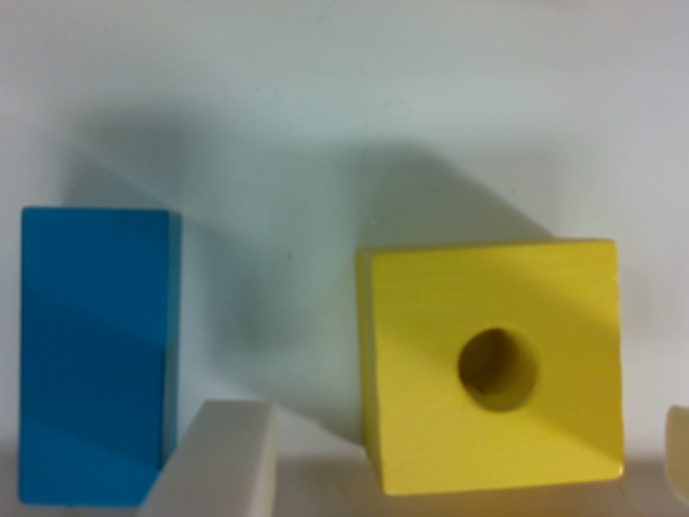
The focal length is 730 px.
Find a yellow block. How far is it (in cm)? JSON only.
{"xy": [492, 341], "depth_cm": 16.9}
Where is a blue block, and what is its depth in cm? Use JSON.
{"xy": [98, 268], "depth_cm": 14.6}
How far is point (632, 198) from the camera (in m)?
0.178
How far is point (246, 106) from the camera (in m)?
0.175
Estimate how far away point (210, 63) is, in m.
0.174
